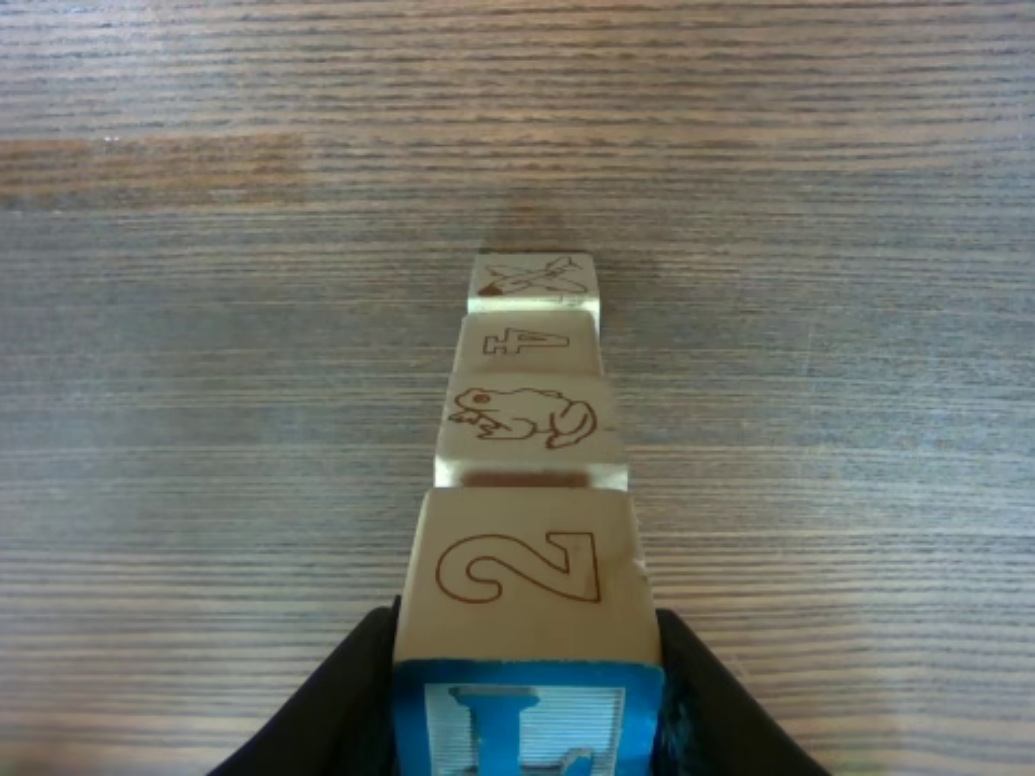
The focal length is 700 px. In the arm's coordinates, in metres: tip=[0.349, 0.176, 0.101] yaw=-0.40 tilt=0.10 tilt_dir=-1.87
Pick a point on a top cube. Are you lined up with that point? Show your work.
Top cube: pixel (531, 731)
Going straight down, the gripper lands at: (524, 642)
Offset right in the image ~ 0.001 m
Offset up in the image ~ 0.004 m
Image right, in the arm's axes = (cos(yaw), sin(yaw)) = (cos(-0.40), sin(-0.40)) = (0.921, -0.389)
Image up, in the arm's axes = (-sin(yaw), cos(yaw)) = (0.389, 0.921)
Move = offset right * image right + offset up * image up = 0.001 * (0.921, -0.389) + 0.004 * (0.389, 0.921) = (0.002, 0.003) m
Target = tip + move = (0.349, 0.176) + (0.002, 0.003) = (0.351, 0.179) m
Length of the move = sqrt(0.002**2 + 0.003**2) = 0.004 m
Lined up (within 0.02 m)? 0.004 < 0.02, so yes
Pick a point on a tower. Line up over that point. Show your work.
Tower: pixel (531, 421)
Going straight down, the gripper lands at: (524, 642)
Offset right in the image ~ 0.001 m
Offset up in the image ~ 0.016 m
Image right, in the arm's axes = (cos(yaw), sin(yaw)) = (cos(-0.40), sin(-0.40)) = (0.921, -0.389)
Image up, in the arm's axes = (-sin(yaw), cos(yaw)) = (0.389, 0.921)
Move = offset right * image right + offset up * image up = 0.001 * (0.921, -0.389) + 0.016 * (0.389, 0.921) = (0.007, 0.014) m
Target = tip + move = (0.349, 0.176) + (0.007, 0.014) = (0.356, 0.190) m
Length of the move = sqrt(0.007**2 + 0.014**2) = 0.016 m
Lined up before moving (within 0.02 m)? 0.016 < 0.02, so yes
